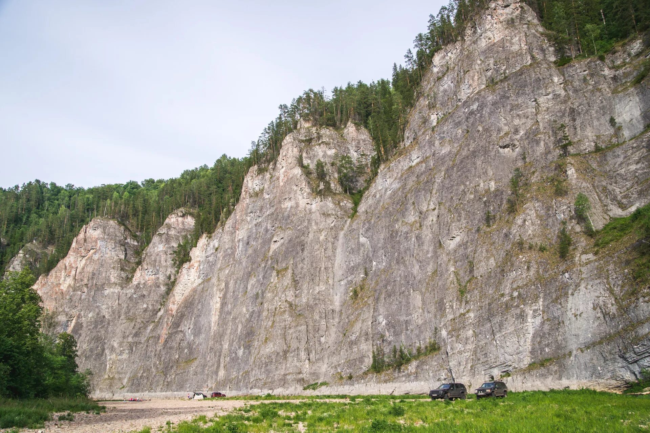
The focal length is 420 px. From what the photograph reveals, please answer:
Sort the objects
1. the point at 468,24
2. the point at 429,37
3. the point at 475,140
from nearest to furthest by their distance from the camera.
the point at 475,140 < the point at 468,24 < the point at 429,37

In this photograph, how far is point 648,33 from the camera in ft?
137

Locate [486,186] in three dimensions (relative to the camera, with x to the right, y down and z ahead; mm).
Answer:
(15909, -2976, 41281)

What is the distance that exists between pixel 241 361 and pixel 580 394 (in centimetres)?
4400

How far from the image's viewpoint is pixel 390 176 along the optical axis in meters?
56.3

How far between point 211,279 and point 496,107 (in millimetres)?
53794

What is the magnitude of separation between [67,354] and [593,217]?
6424 centimetres

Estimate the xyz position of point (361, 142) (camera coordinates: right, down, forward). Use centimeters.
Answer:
(644, -1303, 7369)

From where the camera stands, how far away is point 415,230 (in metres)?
46.6

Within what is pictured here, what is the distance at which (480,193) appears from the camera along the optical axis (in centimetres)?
4141

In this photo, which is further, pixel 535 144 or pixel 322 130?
pixel 322 130

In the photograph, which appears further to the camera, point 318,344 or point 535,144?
point 318,344

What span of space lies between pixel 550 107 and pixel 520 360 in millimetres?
26140

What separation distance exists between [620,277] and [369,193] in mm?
35368

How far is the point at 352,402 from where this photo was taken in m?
30.1

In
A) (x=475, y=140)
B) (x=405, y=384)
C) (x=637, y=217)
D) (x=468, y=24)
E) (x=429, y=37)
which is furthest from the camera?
(x=429, y=37)

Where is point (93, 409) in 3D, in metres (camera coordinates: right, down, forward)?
(-15.77, 13.16, 28.69)

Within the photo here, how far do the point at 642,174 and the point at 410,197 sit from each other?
22259 millimetres

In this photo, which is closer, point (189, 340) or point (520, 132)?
point (520, 132)

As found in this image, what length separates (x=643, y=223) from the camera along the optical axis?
27.5 meters

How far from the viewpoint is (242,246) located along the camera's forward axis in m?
71.6

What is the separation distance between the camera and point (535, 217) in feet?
116

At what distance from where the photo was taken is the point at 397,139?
62719mm
